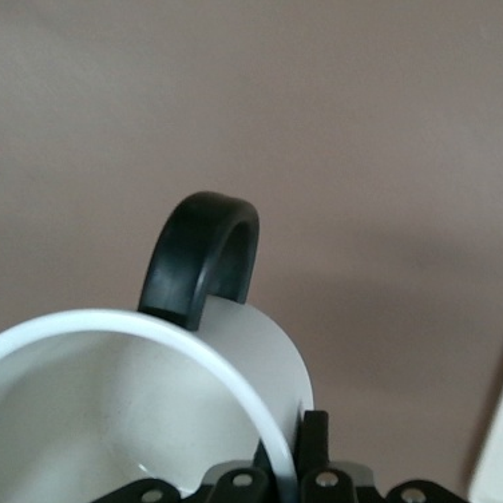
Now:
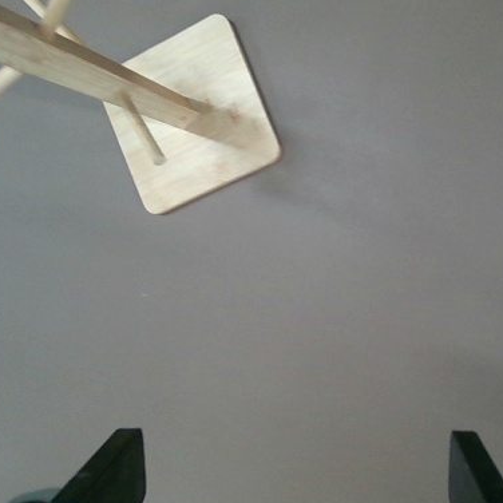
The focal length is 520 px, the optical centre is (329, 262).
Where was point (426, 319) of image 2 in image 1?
[207, 166]
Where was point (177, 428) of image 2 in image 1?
out of view
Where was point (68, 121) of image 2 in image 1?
out of view
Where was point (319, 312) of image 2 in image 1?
[57, 175]
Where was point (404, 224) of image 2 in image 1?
[160, 37]
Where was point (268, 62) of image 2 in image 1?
out of view
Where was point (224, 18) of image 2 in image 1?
out of view
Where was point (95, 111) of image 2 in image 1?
out of view
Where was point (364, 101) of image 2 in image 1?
out of view
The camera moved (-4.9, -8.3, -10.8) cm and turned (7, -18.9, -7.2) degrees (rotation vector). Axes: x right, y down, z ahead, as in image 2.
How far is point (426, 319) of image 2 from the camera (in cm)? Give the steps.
Match in image 1: (207, 166)
Lens distortion: small
Corrected for the turn = (207, 166) rotated by (-7, 18.9, 7.2) degrees = (390, 229)
Shift in y = 229 - 319 = -90 px
Pixels from centre = 229 - 262 = -33 px
Depth = (focal length · move down - pixels from centre · move ahead) / shift = (520 · (-8.3) - (-33) · (-10.8)) / (-90) = (-4316 - 356.4) / (-90) = -4672.4 / (-90) = 51.9 cm
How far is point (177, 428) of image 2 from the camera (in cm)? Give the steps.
Match in image 1: out of view, so can't triangulate
Estimated depth ≈ 57.7 cm
